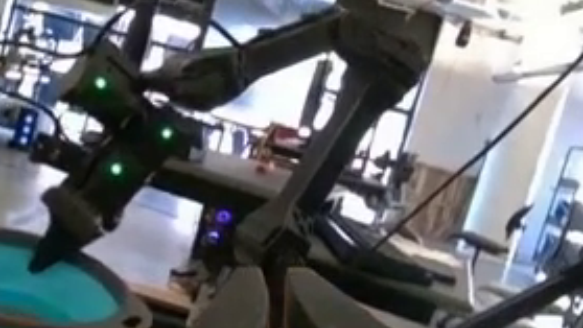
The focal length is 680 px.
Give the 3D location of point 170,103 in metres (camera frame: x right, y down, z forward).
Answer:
(-0.125, -0.061, 0.679)

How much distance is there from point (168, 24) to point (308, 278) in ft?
4.681

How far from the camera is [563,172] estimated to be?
515.5 centimetres

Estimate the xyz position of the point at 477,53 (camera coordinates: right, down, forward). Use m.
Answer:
(1.424, -0.864, 5.511)

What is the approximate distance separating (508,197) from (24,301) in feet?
16.258

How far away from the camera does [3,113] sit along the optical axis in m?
5.781

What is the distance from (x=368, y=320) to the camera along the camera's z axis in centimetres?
8.6

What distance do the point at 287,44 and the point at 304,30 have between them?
1.07 inches

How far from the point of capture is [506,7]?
5.437 metres

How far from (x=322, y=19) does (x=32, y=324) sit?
433mm

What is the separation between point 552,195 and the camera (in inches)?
200.55

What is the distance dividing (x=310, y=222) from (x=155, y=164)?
0.217 m

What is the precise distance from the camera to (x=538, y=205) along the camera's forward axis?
16.777 feet

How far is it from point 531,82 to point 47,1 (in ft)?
13.024

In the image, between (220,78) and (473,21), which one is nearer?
(220,78)

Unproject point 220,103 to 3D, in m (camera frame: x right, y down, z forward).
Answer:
(-0.073, -0.060, 0.671)

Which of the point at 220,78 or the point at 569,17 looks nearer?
the point at 220,78

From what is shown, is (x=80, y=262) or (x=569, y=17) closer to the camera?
(x=80, y=262)

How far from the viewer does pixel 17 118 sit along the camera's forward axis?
589.2 centimetres

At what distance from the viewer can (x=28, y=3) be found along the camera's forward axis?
5.416 m

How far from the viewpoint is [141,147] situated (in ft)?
2.131
